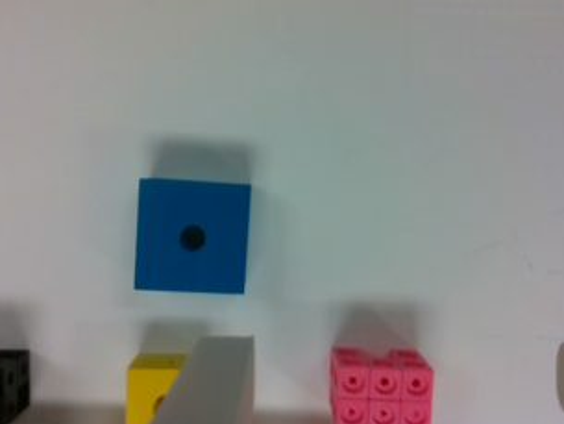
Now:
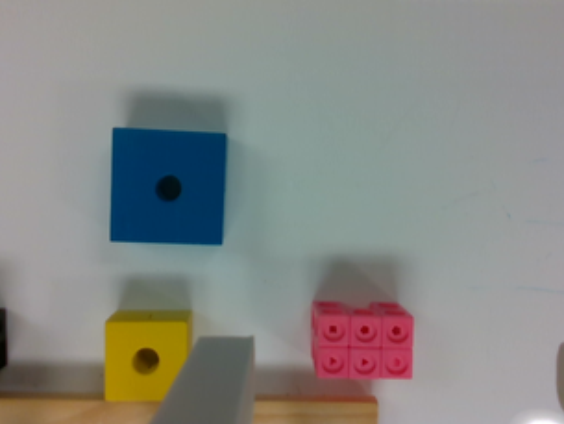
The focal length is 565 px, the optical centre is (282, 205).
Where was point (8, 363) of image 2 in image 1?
[30, 404]
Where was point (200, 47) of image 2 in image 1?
[225, 96]
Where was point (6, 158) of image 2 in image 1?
[33, 203]
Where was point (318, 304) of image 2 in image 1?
[338, 352]
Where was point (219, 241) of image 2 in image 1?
[241, 290]
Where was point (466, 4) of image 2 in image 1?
[489, 56]
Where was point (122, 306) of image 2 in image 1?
[144, 349]
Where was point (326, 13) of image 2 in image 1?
[349, 64]
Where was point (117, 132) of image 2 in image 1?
[144, 183]
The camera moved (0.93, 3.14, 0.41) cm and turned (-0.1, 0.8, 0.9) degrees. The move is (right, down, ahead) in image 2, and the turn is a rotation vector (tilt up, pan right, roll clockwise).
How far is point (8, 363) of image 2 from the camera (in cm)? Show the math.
Match in image 1: (30, 404)
Lens distortion: small
Corrected for the turn = (30, 404) rotated by (0.1, -0.8, -0.9) degrees = (24, 408)
Parallax in y = 408 - 363 = 45 px
Pixels from centre = 408 - 205 = 203 px
Depth = (focal length × move down - pixels from centre × move ahead) / parallax = (565 × 3.14 - 203 × 0.41) / 45 = (1774.1 - 83.23) / 45 = 1690.87 / 45 = 37.6 cm
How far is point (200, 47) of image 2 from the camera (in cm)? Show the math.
Match in image 1: (225, 96)
Lens distortion: small
Corrected for the turn = (225, 96) rotated by (0.1, -0.8, -0.9) degrees = (215, 96)
Parallax in y = 96 - 47 = 49 px
Pixels from centre = 96 - 205 = -109 px
Depth = (focal length × move down - pixels from centre × move ahead) / parallax = (565 × 3.14 - (-109) × 0.41) / 49 = (1774.1 - (-44.69)) / 49 = 1818.79 / 49 = 37.1 cm
